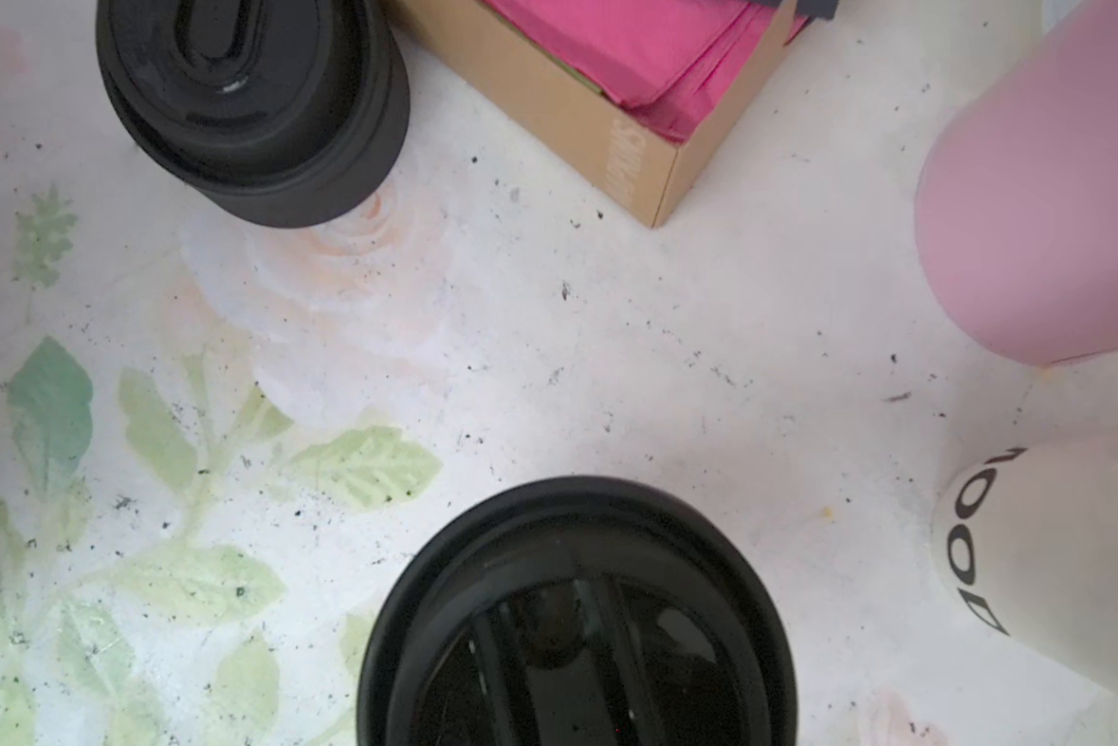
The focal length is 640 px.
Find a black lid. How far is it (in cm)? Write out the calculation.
Position in the image: (575, 692)
Edges: (358, 715), (795, 715)
Size in pixels = 795 - 358 = 437 px
Actual size ~ 8.4 cm
Depth = focal length * actual size / size in pixels = 640 * 8.4 / 437 = 12.3 cm
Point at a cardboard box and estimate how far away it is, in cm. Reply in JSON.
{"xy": [632, 162], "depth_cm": 20.6}
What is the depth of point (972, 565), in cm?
21.3
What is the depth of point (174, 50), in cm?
19.2
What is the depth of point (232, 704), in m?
0.23
